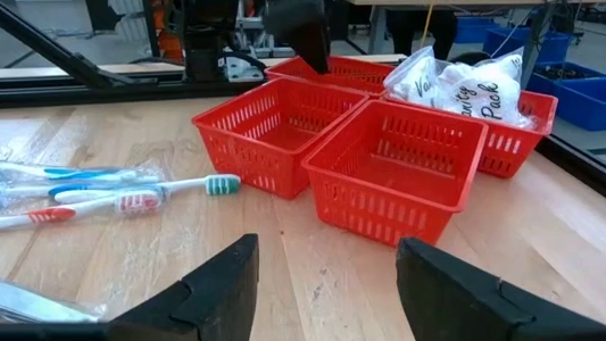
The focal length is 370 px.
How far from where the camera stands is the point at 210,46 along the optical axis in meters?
0.502

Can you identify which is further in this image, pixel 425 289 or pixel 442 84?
pixel 442 84

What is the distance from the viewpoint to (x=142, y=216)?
29.8 centimetres

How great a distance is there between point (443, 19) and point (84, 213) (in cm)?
284.8

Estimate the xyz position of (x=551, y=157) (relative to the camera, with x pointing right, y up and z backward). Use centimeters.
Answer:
(26.4, 1.3, -39.7)

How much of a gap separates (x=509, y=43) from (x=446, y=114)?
3197mm

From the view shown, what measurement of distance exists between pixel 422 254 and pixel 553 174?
362mm

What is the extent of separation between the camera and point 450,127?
348mm

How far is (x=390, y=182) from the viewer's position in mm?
351

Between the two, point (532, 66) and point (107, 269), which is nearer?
point (107, 269)

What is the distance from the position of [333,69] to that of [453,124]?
223 mm

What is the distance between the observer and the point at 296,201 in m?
0.322

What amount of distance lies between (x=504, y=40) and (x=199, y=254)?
134.30 inches

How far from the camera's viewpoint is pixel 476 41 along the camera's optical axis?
139.82 inches

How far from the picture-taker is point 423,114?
35.5 cm

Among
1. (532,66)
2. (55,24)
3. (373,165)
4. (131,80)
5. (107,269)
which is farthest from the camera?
(55,24)

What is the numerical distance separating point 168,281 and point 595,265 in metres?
0.305

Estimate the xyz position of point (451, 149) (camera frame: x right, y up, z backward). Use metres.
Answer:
(0.141, 0.020, -0.354)

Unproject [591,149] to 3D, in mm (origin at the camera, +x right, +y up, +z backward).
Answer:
(1837, 131, -2393)

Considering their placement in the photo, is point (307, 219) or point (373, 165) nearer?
point (307, 219)

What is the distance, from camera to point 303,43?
15.47 inches

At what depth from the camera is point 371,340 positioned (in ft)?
0.692

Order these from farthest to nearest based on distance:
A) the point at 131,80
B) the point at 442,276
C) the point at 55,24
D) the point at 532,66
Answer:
the point at 55,24, the point at 532,66, the point at 131,80, the point at 442,276
